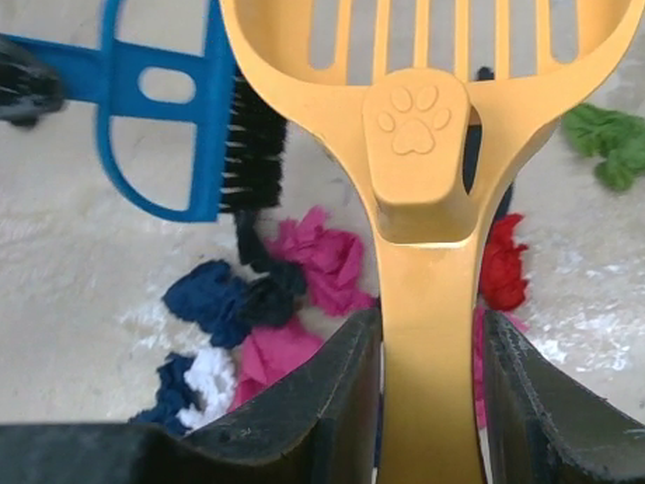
extra camera distance point [69, 136] compared to point [582, 327]: 12.9 cm
estimated depth of point [469, 226]: 11.9 cm
Euclidean point [69, 136]–point [578, 364]: 36.1 cm
larger camera distance point [578, 364] or point [52, 483]: point [578, 364]
point [469, 240] distance from lens: 12.1 cm
point [386, 139] camera range: 10.8 cm
